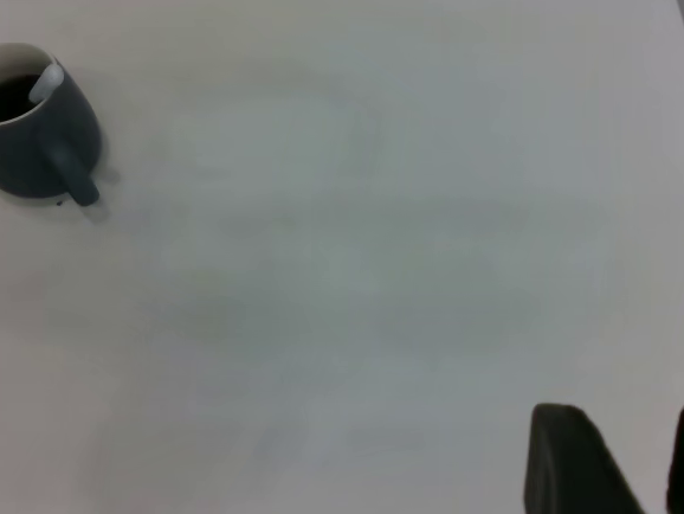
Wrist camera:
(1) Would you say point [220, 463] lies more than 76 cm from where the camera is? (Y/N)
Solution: N
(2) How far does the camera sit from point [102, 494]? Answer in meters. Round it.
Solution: about 0.45 m
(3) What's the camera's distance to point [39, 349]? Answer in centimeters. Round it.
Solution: about 50 cm
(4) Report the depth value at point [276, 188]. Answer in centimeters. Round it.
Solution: about 56 cm
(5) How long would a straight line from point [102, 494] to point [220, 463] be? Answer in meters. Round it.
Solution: about 0.07 m
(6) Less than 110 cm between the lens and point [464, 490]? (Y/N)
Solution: Y
